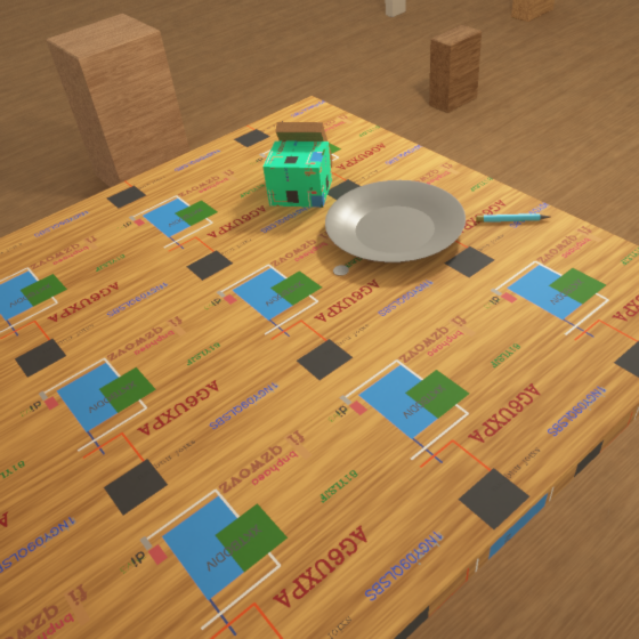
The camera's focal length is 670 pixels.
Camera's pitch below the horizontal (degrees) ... 43 degrees
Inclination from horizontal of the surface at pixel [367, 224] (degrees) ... 0 degrees
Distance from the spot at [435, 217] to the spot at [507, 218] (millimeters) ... 103 millimetres
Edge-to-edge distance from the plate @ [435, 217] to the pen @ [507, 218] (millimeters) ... 23 millimetres
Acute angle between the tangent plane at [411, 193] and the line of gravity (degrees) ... 63 degrees
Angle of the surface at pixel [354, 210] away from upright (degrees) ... 66 degrees
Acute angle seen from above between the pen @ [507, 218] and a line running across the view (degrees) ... 5 degrees
